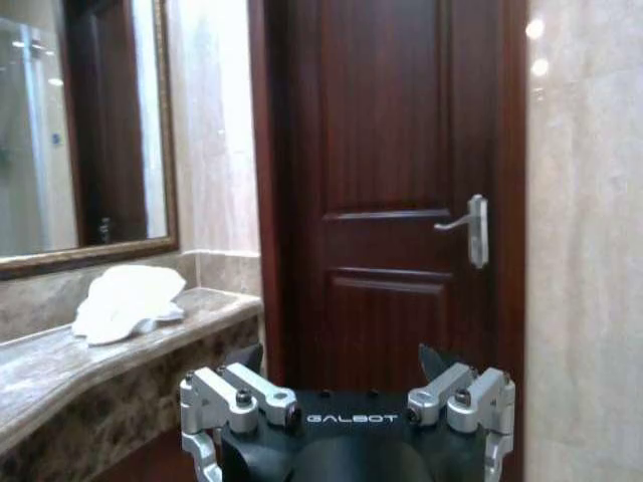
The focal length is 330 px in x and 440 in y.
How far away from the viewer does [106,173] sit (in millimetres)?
1909

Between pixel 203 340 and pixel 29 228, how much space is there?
2.050 m

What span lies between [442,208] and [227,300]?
0.770 m

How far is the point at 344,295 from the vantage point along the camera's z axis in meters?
1.119

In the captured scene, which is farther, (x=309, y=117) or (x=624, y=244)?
(x=309, y=117)

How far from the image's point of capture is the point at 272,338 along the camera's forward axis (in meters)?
1.163

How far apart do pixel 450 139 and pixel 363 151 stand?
26.8cm

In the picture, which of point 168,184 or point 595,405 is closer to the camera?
point 595,405

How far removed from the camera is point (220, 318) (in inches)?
40.25

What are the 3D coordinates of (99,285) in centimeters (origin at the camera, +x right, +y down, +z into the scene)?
(-65.2, 8.8, 93.1)

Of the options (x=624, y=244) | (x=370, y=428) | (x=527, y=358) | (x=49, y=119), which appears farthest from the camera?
(x=49, y=119)

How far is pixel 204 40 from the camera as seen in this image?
127.9 centimetres

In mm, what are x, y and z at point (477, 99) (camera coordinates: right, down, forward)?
(395, -284, 845)

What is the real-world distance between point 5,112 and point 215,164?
1885 millimetres

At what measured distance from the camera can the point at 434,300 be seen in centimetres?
95.1

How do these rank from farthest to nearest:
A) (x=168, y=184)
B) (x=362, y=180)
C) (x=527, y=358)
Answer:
(x=168, y=184) → (x=362, y=180) → (x=527, y=358)

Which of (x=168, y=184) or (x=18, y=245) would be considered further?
(x=18, y=245)

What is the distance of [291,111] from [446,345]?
783 mm

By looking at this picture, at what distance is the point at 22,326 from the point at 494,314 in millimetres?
1266

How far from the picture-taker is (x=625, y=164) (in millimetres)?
628

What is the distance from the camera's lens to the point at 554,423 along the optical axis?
0.723 metres

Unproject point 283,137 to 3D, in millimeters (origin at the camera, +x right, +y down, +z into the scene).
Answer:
(-149, -287, 1151)

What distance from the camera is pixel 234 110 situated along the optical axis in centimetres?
121.5
